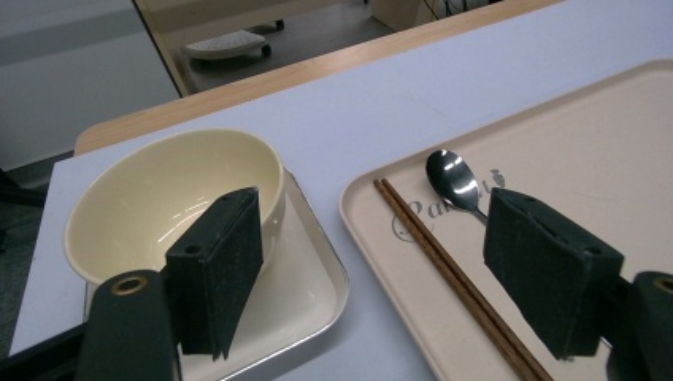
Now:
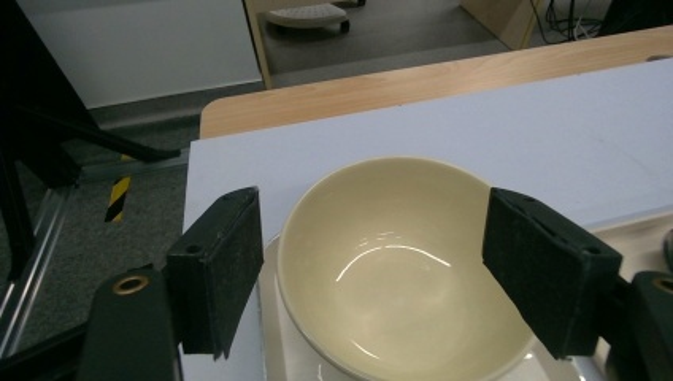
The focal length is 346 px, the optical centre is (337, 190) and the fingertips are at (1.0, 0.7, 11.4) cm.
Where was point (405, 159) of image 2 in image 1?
[196, 132]
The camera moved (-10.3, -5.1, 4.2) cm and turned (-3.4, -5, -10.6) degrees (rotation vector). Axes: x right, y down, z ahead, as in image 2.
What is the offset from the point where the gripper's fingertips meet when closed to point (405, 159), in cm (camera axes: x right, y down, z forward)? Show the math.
Match in image 1: (196, 132)
Lens distortion: small
With the camera's turn undone = (196, 132) rotated by (3.4, 5, 10.6) degrees = (243, 91)
Disparity in x = 243 - 405 = -162 px
Pixels from centre = 243 - 337 = -94 px
Depth = (focal length · move right - pixels from centre · move ahead) / disparity = (346 · (-10.3) - (-94) · 4.2) / (-162) = (-3563.8 - (-394.8)) / (-162) = -3169 / (-162) = 19.6 cm
Right of the camera = (x - centre x) · depth / focal length = (405 - 337) · 19.6 / 346 = 3.9 cm
Down from the camera = (y - centre y) · depth / focal length = (159 - 190) · 19.6 / 346 = -1.8 cm
From the fingertips = (right, down, depth) - fingertips = (3.9, -1.8, 19.6) - (1.0, 0.7, 11.4) = (2.9, -2.5, 8.2) cm
Between the fingers? no
